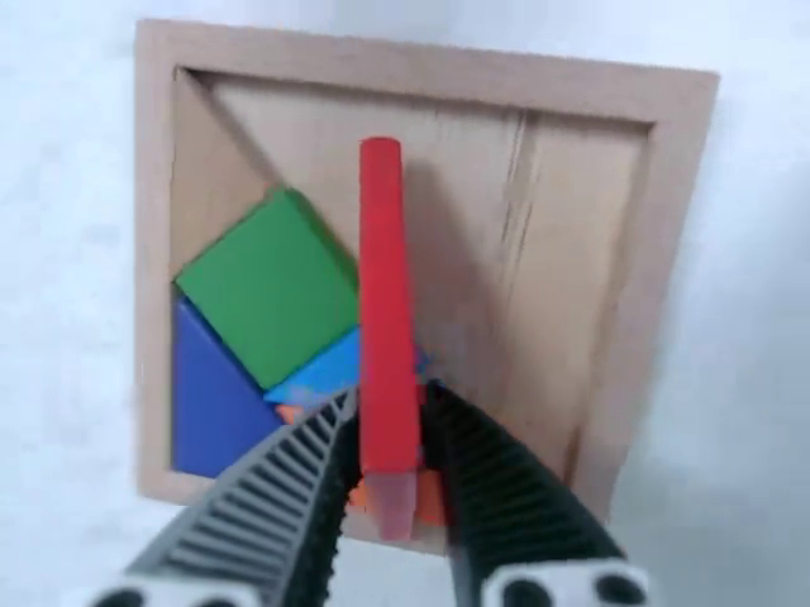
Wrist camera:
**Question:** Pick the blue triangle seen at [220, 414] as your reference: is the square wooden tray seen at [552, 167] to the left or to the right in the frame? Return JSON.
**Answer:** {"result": "right"}

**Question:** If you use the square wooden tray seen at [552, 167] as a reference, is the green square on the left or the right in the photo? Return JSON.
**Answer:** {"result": "left"}

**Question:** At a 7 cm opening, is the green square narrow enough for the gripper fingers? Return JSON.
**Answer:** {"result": true}

